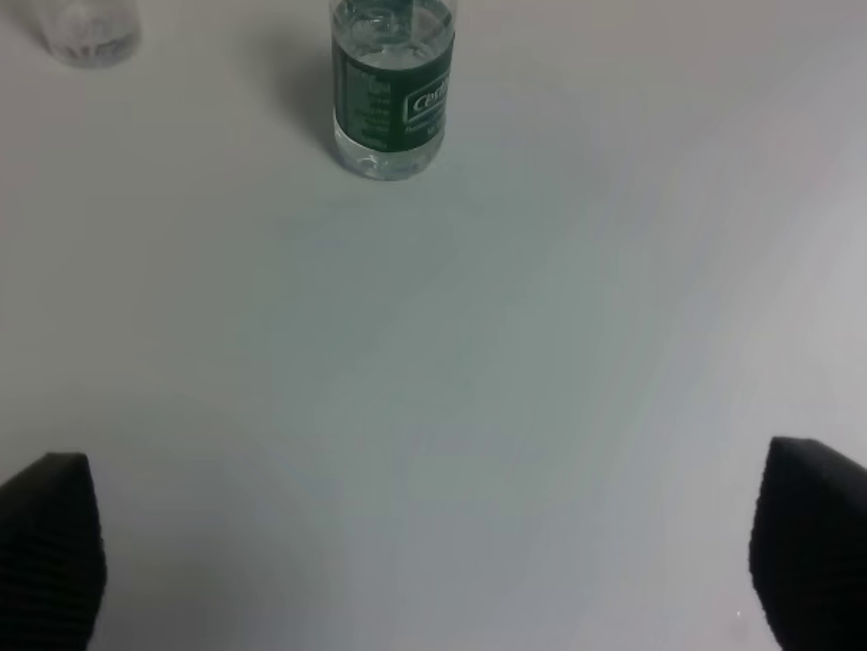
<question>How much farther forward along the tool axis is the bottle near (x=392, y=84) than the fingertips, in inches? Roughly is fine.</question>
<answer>12 in</answer>
